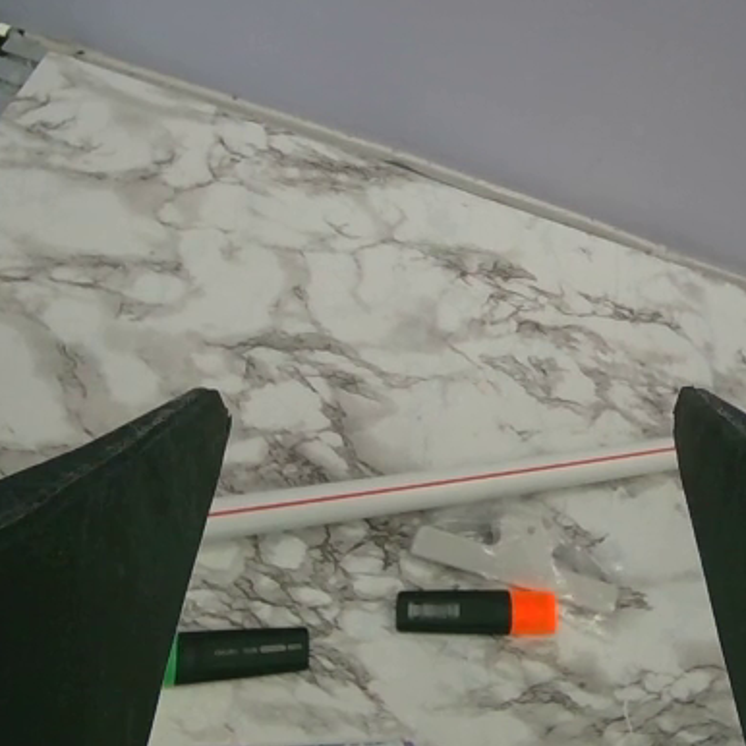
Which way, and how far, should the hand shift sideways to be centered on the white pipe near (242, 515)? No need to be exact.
14 cm to the left
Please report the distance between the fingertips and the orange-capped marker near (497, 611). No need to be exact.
38 cm
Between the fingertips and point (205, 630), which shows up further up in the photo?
the fingertips
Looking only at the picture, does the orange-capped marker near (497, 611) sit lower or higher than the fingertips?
lower
